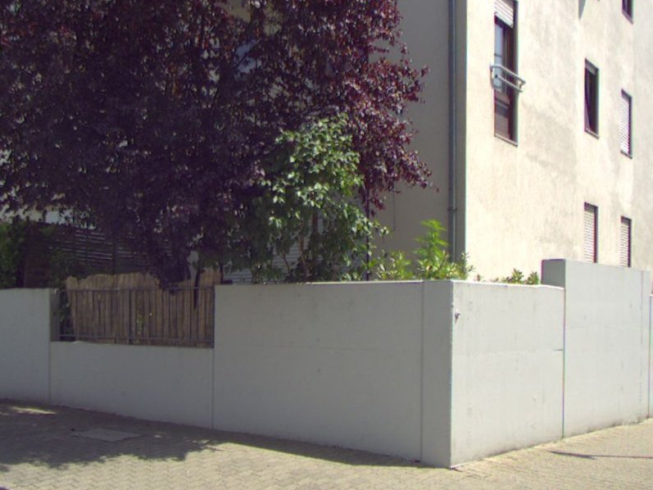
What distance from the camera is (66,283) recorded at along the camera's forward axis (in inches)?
434

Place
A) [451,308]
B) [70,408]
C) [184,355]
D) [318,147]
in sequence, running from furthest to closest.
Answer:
[70,408]
[184,355]
[318,147]
[451,308]

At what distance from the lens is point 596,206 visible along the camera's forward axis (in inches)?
679

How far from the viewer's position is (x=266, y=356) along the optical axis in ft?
29.3

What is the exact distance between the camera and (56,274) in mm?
11964

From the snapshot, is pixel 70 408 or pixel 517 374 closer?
pixel 517 374

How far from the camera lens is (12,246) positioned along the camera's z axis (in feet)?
37.3

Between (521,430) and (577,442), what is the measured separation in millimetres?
906

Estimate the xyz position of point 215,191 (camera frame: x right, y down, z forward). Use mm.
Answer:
(-1081, -497, 7814)

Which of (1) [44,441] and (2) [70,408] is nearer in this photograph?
(1) [44,441]

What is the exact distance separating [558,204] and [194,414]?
27.3 feet

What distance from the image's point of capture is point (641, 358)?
38.5 feet

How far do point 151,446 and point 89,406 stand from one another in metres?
2.85

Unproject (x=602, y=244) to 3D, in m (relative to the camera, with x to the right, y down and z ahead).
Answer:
(5.40, 0.04, 17.34)

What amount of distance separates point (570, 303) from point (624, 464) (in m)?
2.21

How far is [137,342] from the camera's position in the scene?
10.1 metres

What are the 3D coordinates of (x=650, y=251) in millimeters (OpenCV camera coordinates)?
(7559, 196, 20763)

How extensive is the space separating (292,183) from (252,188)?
0.45m

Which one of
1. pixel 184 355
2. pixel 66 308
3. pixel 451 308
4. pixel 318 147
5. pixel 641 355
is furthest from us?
pixel 641 355

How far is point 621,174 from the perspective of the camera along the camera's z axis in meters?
18.6

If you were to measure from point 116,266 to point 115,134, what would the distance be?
447cm

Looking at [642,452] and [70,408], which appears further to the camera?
[70,408]

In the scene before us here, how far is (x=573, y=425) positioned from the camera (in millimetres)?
9912
